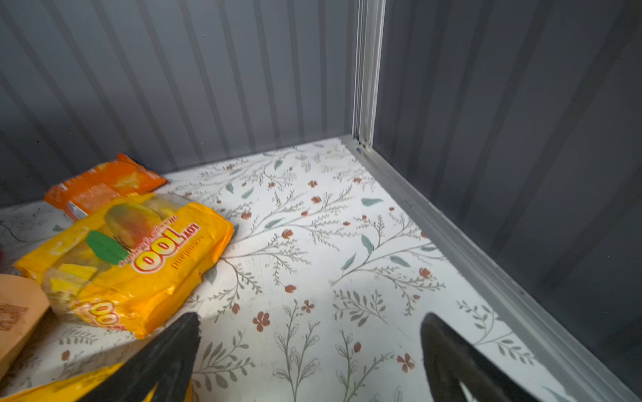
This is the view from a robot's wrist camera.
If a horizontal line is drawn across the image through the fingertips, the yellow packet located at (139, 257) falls above it.
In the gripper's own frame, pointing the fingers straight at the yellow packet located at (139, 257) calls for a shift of 16 cm to the left and 6 cm down.
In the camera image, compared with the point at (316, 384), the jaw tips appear higher.
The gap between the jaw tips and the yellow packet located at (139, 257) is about 20 cm.
